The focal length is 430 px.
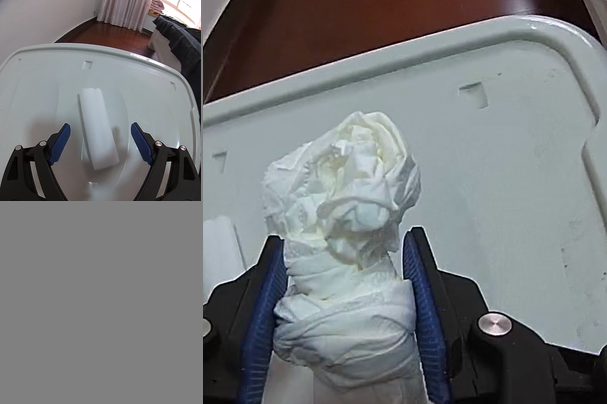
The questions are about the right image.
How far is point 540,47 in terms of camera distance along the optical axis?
31.3 centimetres

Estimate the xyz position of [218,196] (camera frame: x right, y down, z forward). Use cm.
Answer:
(-15.4, -0.2, 33.7)

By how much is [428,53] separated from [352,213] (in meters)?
0.26

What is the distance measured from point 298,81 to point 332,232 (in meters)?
0.29

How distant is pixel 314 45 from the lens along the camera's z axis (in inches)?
42.16

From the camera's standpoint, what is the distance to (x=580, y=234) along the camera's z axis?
0.23m

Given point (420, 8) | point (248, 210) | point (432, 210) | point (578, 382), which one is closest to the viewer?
point (578, 382)

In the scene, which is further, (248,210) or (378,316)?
(248,210)

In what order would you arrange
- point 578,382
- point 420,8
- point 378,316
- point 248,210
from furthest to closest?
point 420,8 → point 248,210 → point 378,316 → point 578,382

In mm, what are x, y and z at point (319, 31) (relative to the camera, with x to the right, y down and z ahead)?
(-230, -467, 1107)

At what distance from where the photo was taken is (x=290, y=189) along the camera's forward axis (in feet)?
0.38

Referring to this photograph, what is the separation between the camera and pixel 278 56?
3.617 feet

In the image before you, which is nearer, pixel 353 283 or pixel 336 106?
pixel 353 283

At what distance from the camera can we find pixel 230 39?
1.16 meters

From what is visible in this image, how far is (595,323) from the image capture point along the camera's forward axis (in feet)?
0.68

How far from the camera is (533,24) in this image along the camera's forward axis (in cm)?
31.7

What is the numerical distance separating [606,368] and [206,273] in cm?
26.5

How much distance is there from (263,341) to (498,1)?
40.57 inches

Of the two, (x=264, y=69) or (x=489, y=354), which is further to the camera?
(x=264, y=69)

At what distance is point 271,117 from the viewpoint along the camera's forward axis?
1.201 ft

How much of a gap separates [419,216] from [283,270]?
170 millimetres

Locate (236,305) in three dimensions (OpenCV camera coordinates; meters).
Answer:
(-0.036, 0.023, 0.087)

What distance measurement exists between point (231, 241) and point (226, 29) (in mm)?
1099
